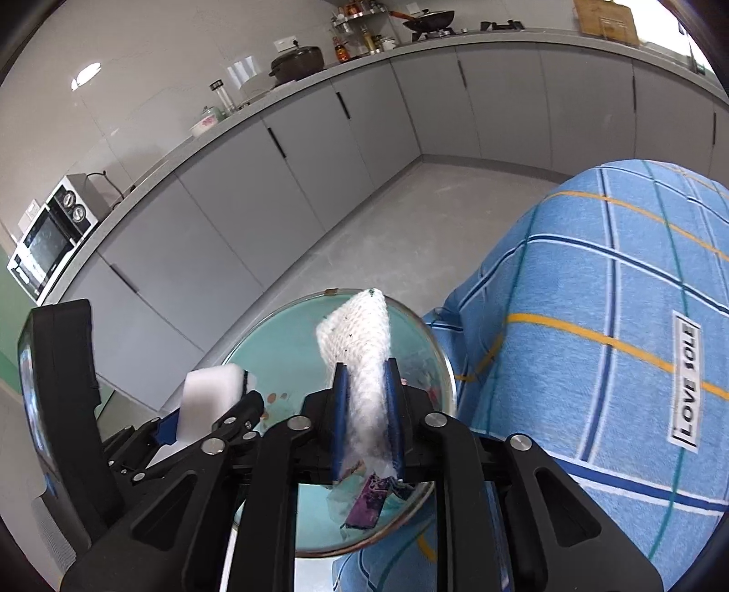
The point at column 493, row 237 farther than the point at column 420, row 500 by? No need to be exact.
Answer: The point at column 493, row 237 is 94 centimetres farther back.
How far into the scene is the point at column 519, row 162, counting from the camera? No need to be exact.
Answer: 117 centimetres from the camera.
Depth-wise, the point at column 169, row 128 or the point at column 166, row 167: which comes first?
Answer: I'd say the point at column 166, row 167.
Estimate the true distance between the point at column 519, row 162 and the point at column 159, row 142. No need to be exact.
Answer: 188 centimetres or so.
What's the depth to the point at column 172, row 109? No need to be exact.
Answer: I'd say 97 centimetres.
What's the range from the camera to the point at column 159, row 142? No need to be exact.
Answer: Estimated at 101 centimetres.
